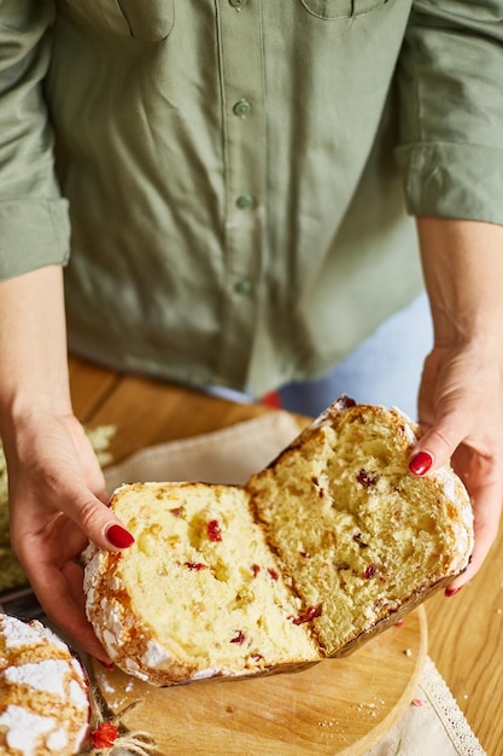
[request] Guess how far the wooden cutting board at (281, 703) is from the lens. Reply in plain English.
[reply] The wooden cutting board at (281, 703) lies at roughly 759 mm from the camera.
